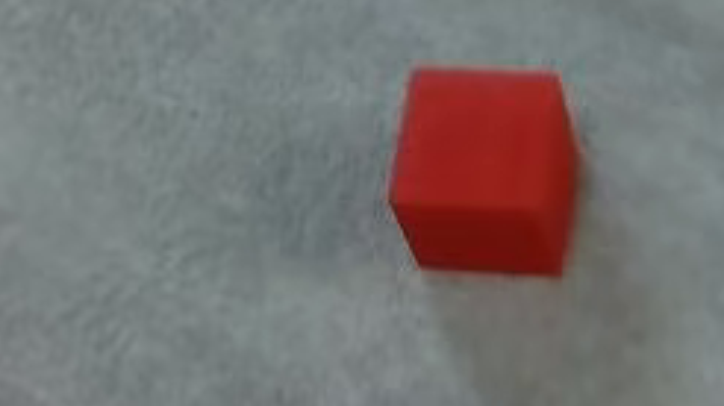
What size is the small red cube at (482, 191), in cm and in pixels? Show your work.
True size ~ 5.2 cm
Endpoints: (479, 270), (487, 73)
Apparent size = sqrt((487 - 479)**2 + (270 - 73)**2) = 197 px
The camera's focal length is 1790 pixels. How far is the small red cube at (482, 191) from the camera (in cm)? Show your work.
Depth = focal length * true size / apparent size = 1790 * 5.2 / 197 = 47.2 cm
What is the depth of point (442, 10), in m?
0.521
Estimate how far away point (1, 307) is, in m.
0.492
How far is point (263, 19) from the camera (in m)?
0.529
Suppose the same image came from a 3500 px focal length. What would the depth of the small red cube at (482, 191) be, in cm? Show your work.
Depth = focal length * true size / apparent size = 3500 * 5.2 / 197 = 92.4 cm
